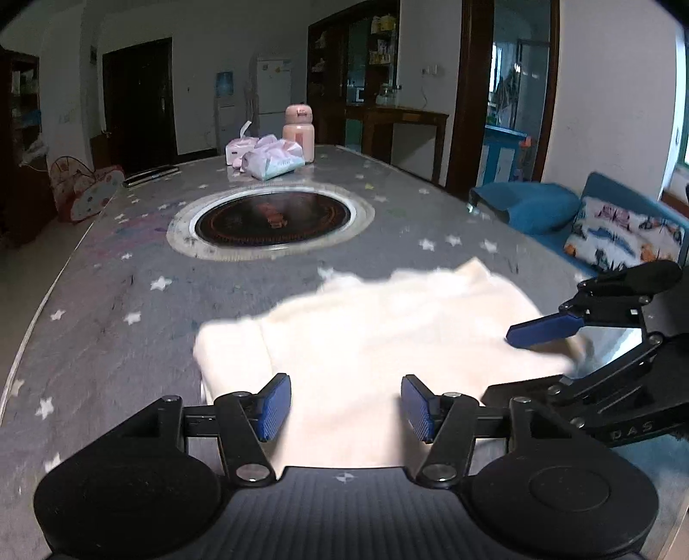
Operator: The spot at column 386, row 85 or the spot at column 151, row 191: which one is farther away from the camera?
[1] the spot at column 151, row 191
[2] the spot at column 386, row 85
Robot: 2
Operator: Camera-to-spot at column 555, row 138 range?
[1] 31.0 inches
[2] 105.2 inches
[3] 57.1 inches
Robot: 3
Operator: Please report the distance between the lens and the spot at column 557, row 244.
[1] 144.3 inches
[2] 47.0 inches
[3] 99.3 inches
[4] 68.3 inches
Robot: 2
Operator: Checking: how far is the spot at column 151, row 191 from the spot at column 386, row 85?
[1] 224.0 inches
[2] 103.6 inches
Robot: 2
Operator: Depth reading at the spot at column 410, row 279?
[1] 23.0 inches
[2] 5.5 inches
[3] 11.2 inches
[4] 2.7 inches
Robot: 3
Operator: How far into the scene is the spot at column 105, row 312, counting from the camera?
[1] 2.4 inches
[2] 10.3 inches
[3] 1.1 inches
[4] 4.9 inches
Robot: 2
